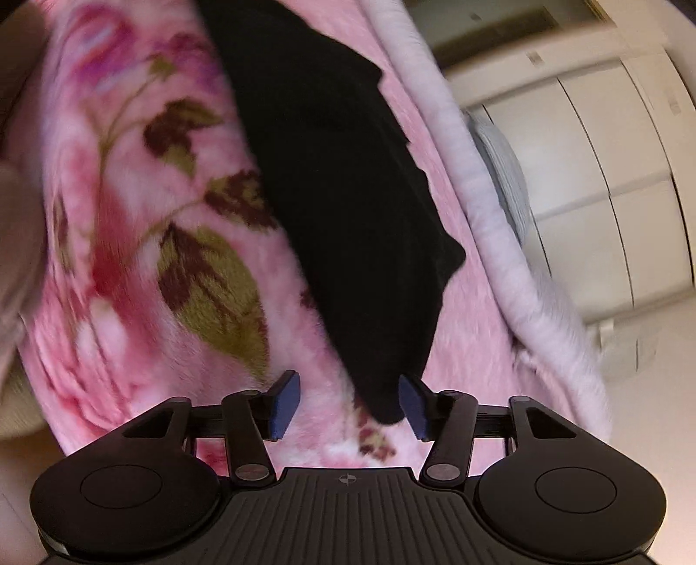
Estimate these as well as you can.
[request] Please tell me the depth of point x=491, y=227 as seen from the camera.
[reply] 78.8 cm
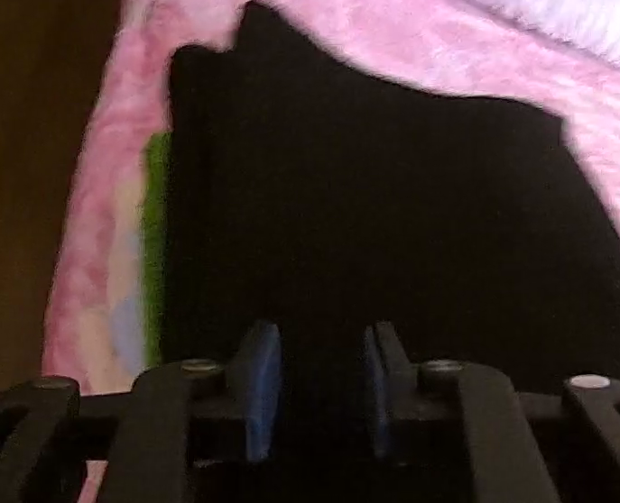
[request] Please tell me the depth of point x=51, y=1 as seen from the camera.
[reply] 133.4 cm
